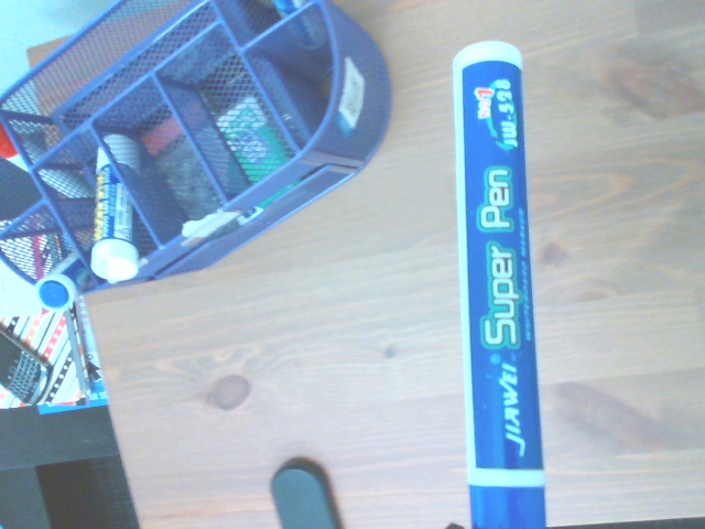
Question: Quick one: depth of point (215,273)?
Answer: I'd say 44.3cm.

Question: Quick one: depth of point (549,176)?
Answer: I'd say 38.0cm.

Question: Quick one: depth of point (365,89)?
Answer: I'd say 34.5cm.

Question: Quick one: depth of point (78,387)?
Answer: I'd say 78.5cm.

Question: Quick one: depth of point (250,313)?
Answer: I'd say 43.9cm.

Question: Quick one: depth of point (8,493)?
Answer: I'd say 115.8cm.

